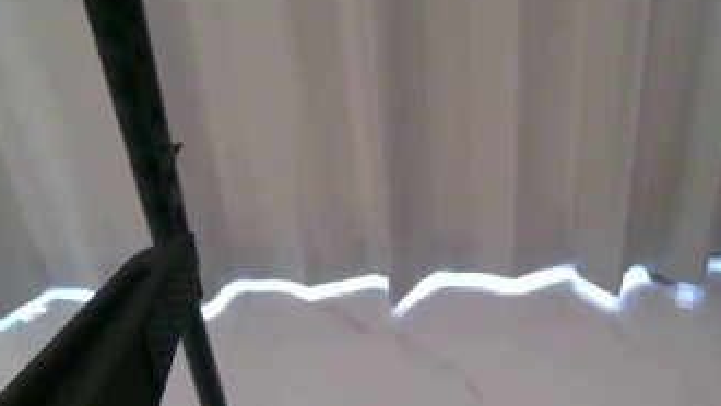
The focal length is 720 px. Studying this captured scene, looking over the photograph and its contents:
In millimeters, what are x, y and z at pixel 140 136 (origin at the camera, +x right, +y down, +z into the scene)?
(-159, -47, 537)

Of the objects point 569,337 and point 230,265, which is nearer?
point 569,337

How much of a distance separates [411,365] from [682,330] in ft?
1.668

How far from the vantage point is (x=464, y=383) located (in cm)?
117.8

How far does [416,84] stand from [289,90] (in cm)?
22.3

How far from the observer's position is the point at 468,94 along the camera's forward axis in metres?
1.274

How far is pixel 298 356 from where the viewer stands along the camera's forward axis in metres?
1.277

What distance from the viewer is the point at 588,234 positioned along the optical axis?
1.356 m

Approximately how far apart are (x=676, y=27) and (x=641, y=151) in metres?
0.219

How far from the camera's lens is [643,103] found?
1224mm

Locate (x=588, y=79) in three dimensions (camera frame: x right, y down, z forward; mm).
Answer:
(404, -215, 1241)

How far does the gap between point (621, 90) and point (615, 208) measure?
0.726 feet

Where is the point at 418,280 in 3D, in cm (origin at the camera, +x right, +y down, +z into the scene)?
(12.1, 15.9, 141.5)

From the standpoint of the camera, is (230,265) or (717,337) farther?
(230,265)

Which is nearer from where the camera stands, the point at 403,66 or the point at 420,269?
the point at 403,66

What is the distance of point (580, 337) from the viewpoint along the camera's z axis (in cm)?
125.6

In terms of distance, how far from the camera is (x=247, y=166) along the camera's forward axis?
1.368m

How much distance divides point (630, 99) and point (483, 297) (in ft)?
1.525

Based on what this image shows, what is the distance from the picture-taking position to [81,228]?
1.436 m

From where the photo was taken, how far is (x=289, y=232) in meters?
1.414

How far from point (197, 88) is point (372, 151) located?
32.8 centimetres
